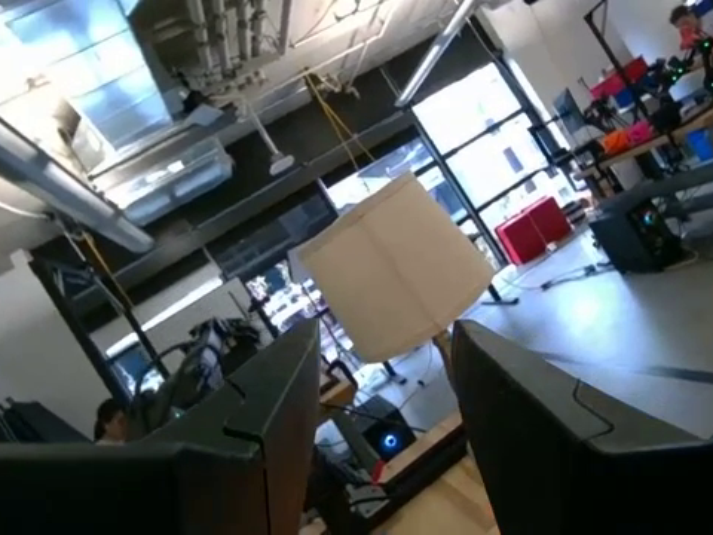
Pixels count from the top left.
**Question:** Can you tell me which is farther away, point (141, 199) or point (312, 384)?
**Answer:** Seen from the camera, of point (141, 199) and point (312, 384) the further one is point (141, 199).

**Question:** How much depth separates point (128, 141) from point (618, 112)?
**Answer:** The front-to-back separation from point (128, 141) back to point (618, 112) is 0.68 m.

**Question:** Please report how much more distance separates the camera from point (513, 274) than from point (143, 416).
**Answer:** The additional distance from the camera to point (513, 274), beyond point (143, 416), is 4.78 m.

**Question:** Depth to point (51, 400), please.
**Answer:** Point (51, 400) sits 4.33 m from the camera.

